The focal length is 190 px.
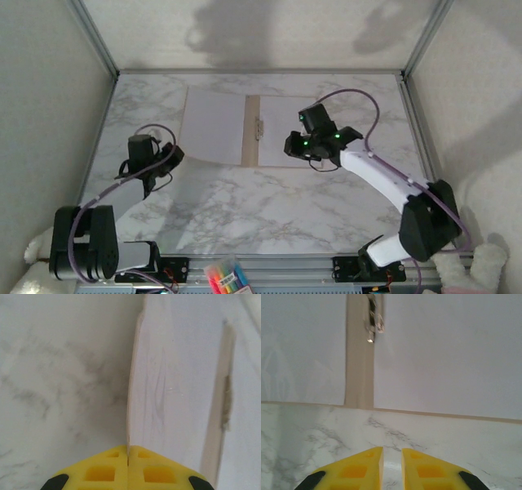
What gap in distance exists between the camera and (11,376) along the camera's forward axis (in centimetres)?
11.8

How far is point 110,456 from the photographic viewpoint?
0.257 ft

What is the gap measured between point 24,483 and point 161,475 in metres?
0.096

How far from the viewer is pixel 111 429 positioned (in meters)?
0.165

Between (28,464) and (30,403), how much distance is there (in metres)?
0.040

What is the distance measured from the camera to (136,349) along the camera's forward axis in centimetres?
18.9

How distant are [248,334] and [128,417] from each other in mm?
426

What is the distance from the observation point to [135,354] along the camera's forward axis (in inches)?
7.41

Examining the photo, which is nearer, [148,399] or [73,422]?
[73,422]

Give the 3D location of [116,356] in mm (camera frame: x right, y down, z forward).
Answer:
(-13, -33, 176)

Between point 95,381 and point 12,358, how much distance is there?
62 mm

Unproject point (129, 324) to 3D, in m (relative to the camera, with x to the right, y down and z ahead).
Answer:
(-0.001, -0.068, 0.190)

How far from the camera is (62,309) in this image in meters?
0.144

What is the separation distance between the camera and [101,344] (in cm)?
16.6

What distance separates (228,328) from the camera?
367mm

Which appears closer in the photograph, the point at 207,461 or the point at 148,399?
the point at 148,399

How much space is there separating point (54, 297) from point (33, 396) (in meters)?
0.076

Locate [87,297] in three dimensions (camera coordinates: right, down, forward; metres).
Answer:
(-0.037, -0.081, 0.160)

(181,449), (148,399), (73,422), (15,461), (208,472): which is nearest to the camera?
(15,461)

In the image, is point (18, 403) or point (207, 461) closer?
point (18, 403)

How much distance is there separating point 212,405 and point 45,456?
0.829 feet

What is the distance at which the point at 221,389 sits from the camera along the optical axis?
0.323 meters

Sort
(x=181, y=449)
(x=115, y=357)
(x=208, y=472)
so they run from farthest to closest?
1. (x=208, y=472)
2. (x=181, y=449)
3. (x=115, y=357)
